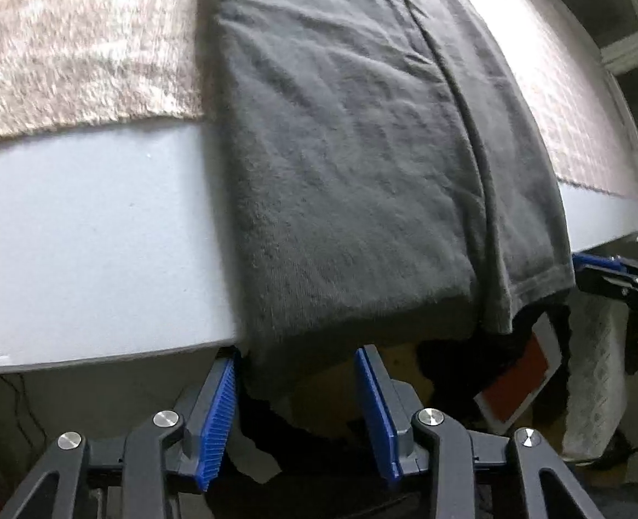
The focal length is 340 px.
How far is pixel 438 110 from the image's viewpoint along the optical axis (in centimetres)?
14.1

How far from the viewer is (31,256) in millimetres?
75

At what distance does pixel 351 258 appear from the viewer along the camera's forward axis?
112 mm

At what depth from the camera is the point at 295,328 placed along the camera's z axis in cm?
10.3

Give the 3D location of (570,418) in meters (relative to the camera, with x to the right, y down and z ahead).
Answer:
(0.797, 0.492, 0.748)

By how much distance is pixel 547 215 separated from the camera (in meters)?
0.18

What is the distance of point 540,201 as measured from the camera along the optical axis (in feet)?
0.58

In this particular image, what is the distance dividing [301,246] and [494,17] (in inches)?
13.19

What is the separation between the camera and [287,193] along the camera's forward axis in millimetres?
106

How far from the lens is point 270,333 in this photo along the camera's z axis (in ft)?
0.33

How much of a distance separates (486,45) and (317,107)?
16.9 centimetres

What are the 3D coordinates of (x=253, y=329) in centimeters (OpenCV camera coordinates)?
(-2.0, 2.2, 10.1)

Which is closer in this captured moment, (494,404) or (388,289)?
(388,289)

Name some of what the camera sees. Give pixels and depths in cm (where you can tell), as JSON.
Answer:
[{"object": "white table", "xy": [57, 250], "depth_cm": 7.9}, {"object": "beige fleece blanket", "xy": [29, 46]}, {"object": "dark grey T-shirt", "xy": [348, 156], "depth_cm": 11.8}]

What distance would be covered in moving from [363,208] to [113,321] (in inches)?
3.58

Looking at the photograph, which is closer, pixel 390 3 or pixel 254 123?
pixel 254 123

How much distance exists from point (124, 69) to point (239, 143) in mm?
53

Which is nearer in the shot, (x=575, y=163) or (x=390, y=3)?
(x=390, y=3)
